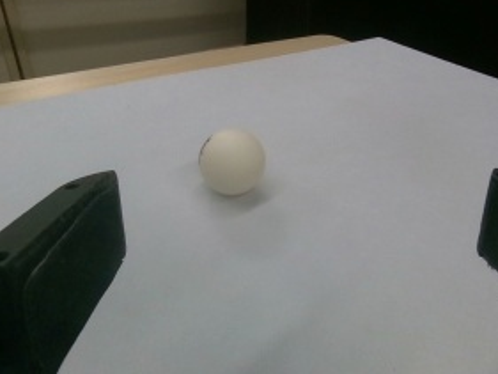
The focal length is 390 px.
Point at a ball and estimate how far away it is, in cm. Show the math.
Position in the image: (231, 162)
Endpoints: (199, 163), (264, 163)
Size in pixels = 264 - 199 = 65 px
Physical size ≈ 3.8 cm
Depth = focal length · physical size / size in pixels = 390 · 3.8 / 65 = 22.8 cm
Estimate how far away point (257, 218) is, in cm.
22.3
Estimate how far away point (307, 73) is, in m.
0.42
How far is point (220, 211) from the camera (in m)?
0.23
